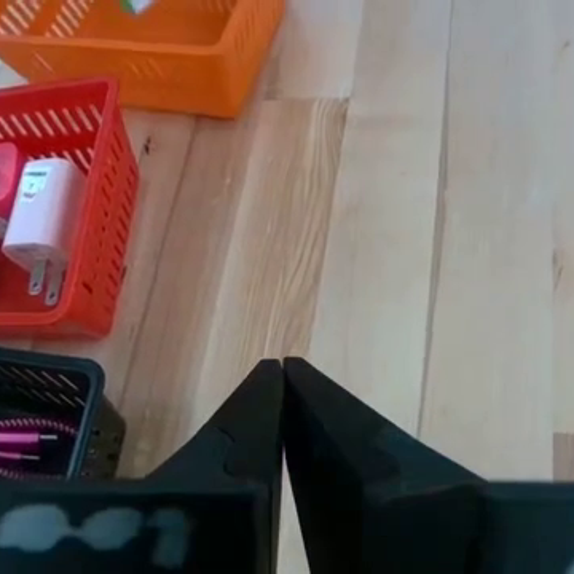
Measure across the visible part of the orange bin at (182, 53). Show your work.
Real span ~ 14.1 cm
Opposite edges: (0, 58), (265, 58)
Apparent span = 265 - 0 = 265 px
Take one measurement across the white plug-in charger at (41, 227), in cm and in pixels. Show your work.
Real span ~ 5.1 cm
Opposite edges: (30, 272), (60, 160)
Apparent span = sqrt((60 - 30)**2 + (272 - 160)**2) = 116 px
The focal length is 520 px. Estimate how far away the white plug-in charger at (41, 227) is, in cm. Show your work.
Depth = focal length * real span / apparent span = 520 * 5.1 / 116 = 22.9 cm
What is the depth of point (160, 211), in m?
0.254
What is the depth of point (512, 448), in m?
0.175
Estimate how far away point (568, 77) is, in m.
0.225
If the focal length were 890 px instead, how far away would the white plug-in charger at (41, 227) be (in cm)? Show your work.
Depth = focal length * real span / apparent span = 890 * 5.1 / 116 = 39.1 cm
